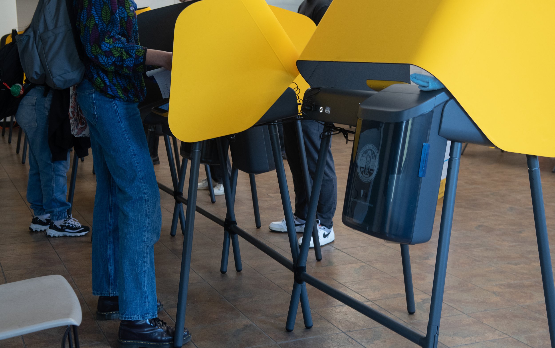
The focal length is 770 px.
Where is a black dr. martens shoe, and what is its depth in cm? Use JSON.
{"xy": [112, 308], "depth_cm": 319.8}
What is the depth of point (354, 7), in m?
2.655
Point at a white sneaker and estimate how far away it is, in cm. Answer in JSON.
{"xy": [284, 225], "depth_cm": 438.0}
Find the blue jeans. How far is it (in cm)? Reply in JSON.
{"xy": [122, 205], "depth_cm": 290.7}
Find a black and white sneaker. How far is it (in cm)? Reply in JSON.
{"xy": [67, 228], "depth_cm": 420.1}
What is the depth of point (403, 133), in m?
2.465
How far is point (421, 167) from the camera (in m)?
2.478
